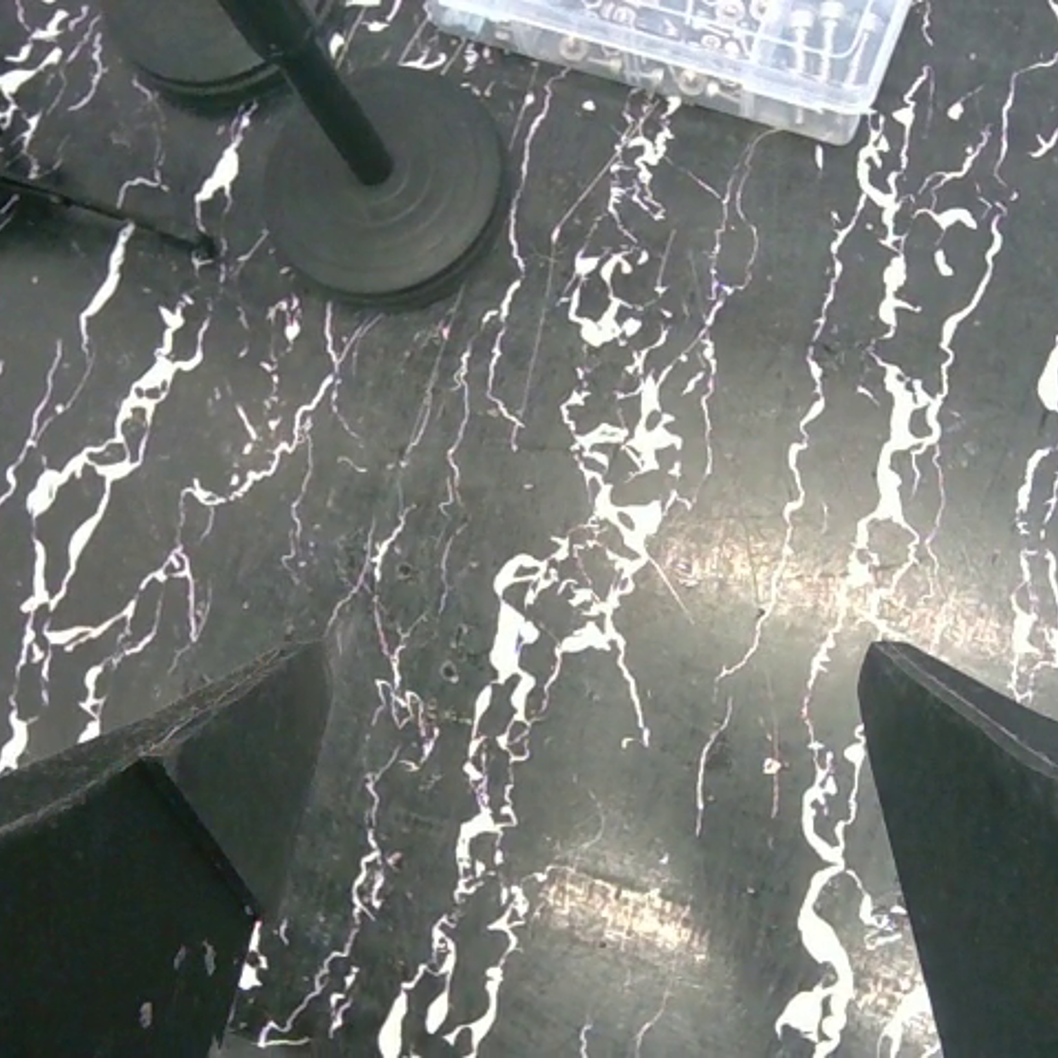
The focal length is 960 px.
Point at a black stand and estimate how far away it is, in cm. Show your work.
Position in the image: (391, 181)
Endpoints: (270, 163), (487, 115)
Apparent size = sqrt((487 - 270)^2 + (163 - 115)^2) = 222 px
Real size: about 9.8 cm
Depth = focal length * real size / apparent size = 960 * 9.8 / 222 = 42.4 cm
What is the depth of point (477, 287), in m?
0.410
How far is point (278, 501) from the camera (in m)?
0.406
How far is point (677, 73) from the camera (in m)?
0.399
